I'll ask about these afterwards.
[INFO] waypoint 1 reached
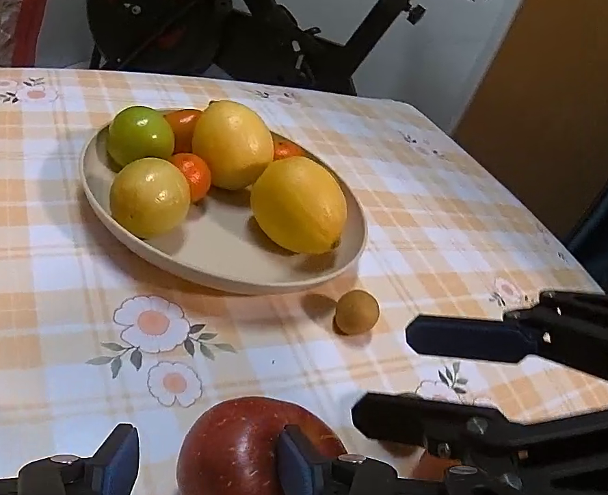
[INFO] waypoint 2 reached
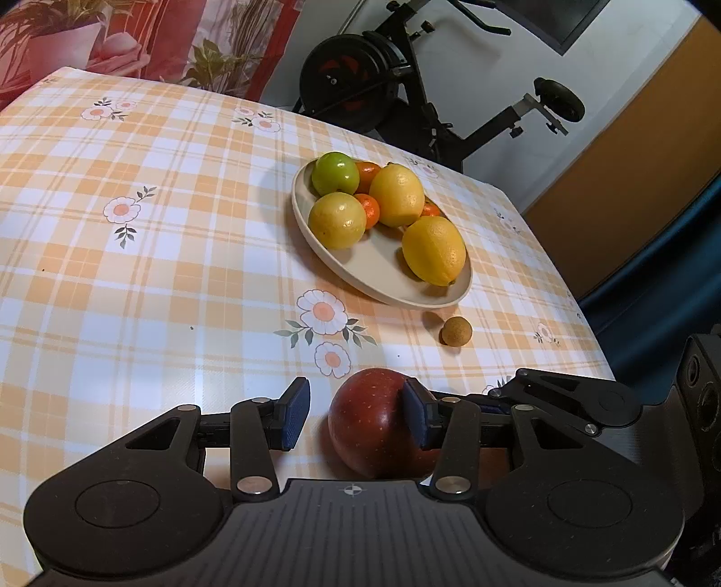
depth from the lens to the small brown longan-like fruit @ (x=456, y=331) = 27.3 cm
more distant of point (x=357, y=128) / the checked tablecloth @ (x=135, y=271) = point (x=357, y=128)
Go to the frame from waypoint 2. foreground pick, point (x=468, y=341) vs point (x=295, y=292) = point (x=295, y=292)
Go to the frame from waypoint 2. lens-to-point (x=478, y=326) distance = 32.3 cm
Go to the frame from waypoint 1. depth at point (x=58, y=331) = 22.3 cm
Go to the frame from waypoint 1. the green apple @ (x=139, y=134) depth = 31.3 cm
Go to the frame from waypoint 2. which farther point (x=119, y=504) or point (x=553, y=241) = point (x=553, y=241)
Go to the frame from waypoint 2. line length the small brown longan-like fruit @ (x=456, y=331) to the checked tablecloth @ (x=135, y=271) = 24.8 cm
